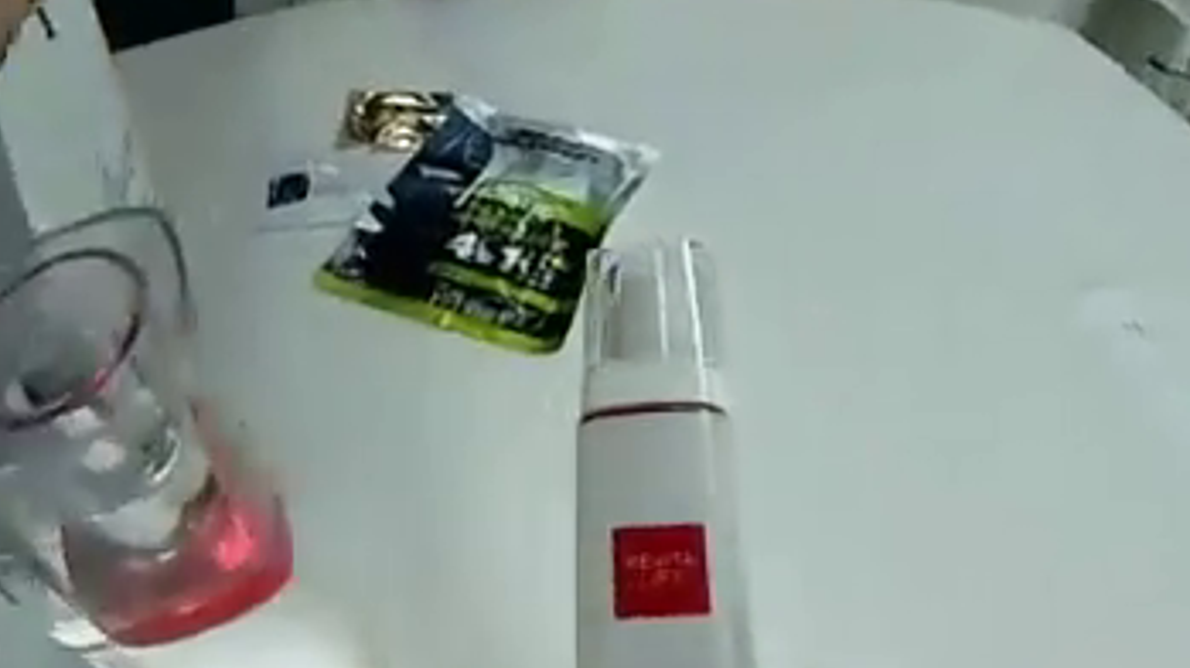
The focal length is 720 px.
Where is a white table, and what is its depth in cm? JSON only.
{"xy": [1031, 352], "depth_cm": 34.7}
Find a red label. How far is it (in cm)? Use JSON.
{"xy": [659, 594], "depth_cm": 10.8}
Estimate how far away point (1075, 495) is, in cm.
29.1
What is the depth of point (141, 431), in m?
0.066
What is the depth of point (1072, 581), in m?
0.261
